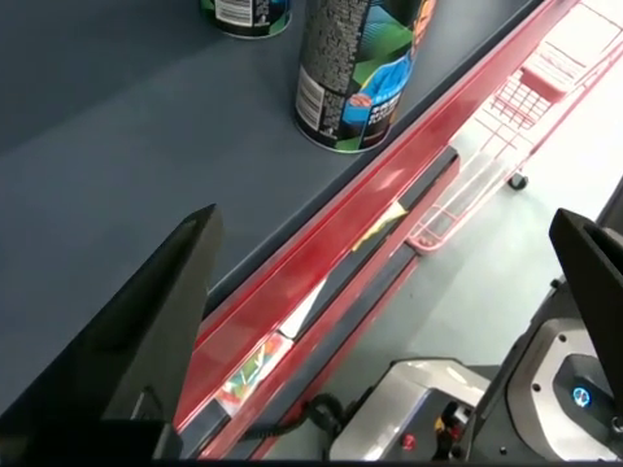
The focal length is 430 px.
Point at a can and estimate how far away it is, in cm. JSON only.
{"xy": [362, 33], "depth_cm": 20.5}
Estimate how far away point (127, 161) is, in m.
0.24
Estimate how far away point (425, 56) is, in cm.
32.7
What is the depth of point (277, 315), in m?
0.24
